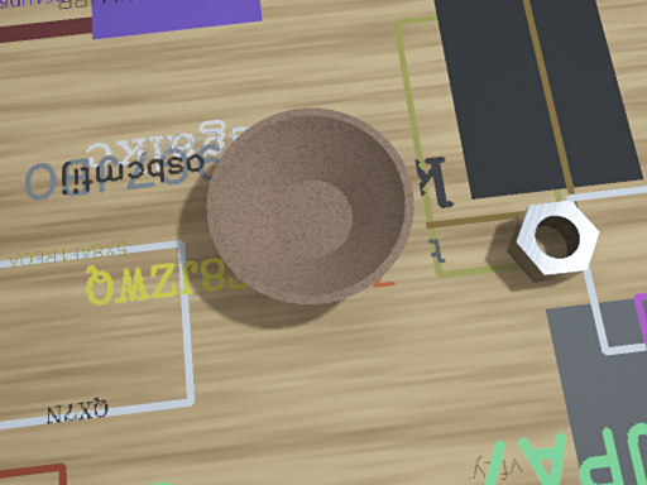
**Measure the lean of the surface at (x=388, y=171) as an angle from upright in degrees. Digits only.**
39

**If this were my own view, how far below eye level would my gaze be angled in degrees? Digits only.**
74

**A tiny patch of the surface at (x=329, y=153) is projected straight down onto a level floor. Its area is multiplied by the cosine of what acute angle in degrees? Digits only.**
45

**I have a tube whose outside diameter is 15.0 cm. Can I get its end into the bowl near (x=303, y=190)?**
No.

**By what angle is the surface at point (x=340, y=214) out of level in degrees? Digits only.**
0

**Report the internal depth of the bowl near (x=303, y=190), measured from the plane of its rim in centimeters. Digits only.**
2.4

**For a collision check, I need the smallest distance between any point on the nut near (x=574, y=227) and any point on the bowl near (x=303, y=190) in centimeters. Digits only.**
4.8

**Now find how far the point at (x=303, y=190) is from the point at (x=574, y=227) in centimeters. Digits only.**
12.5

